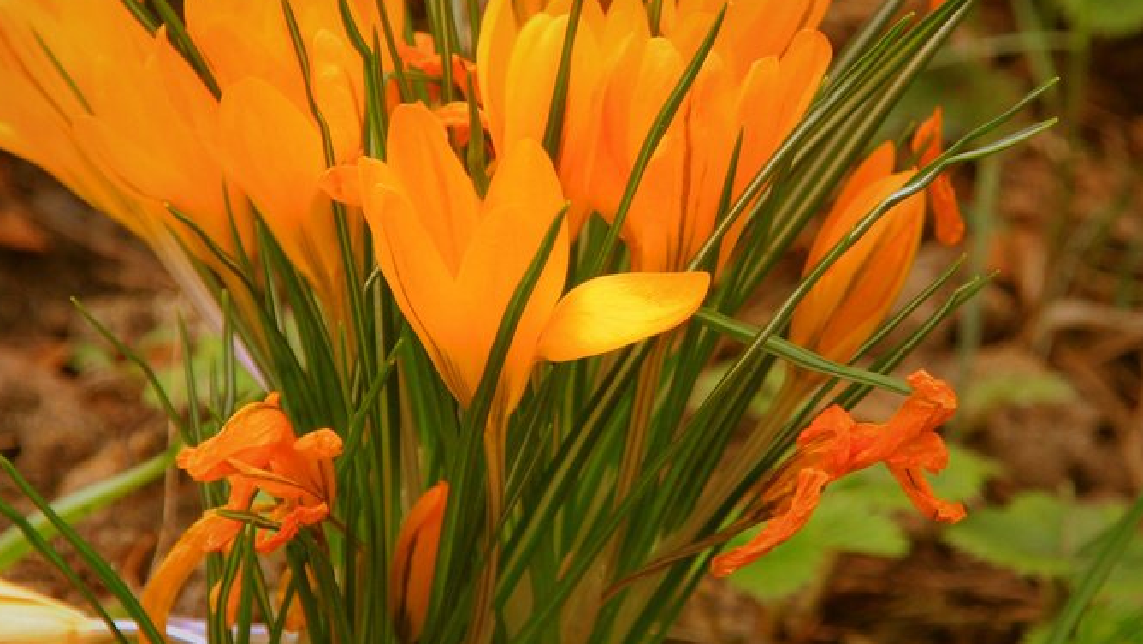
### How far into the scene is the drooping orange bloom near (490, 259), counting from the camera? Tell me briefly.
Along the camera's viewing axis, the drooping orange bloom near (490, 259) is 251mm out.

